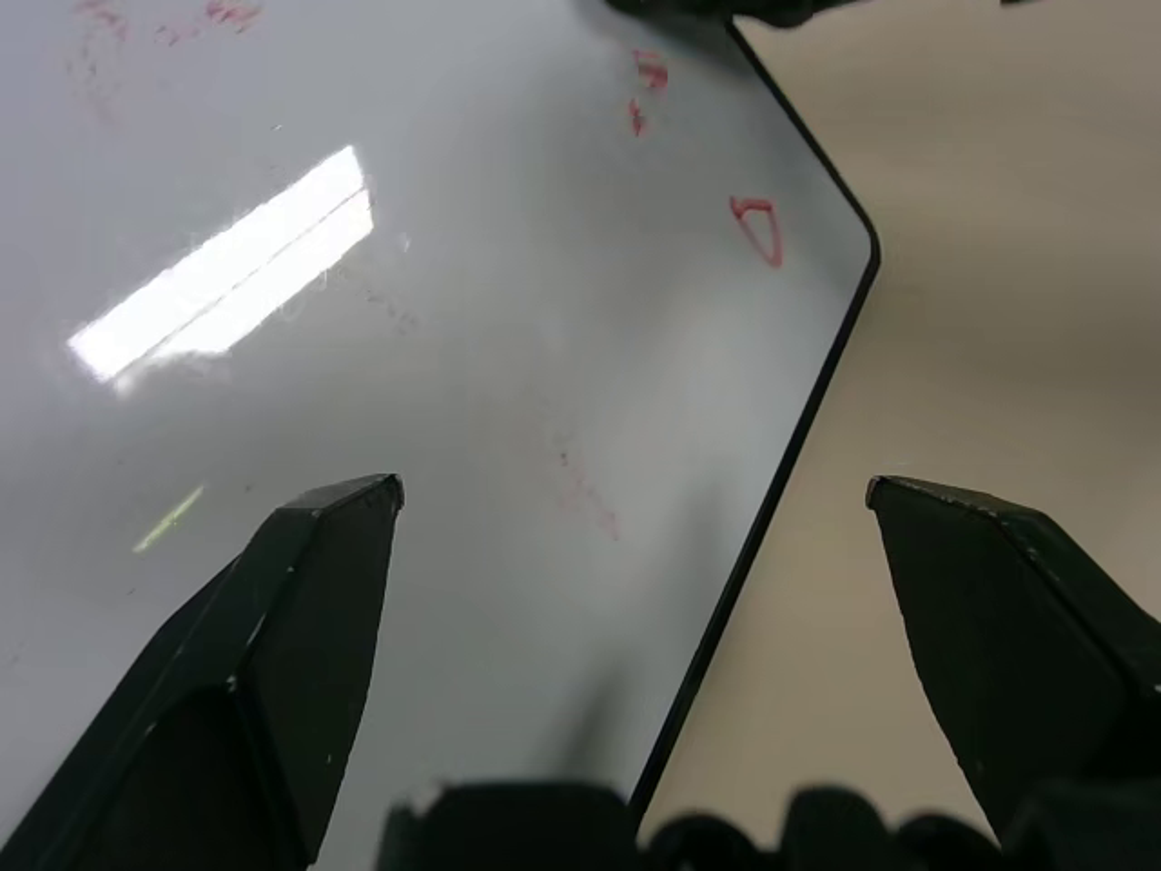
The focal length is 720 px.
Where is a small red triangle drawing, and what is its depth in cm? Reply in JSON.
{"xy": [739, 207], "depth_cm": 20.5}
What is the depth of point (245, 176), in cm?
12.7
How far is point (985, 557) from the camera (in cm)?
7.7
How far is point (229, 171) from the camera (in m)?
0.125
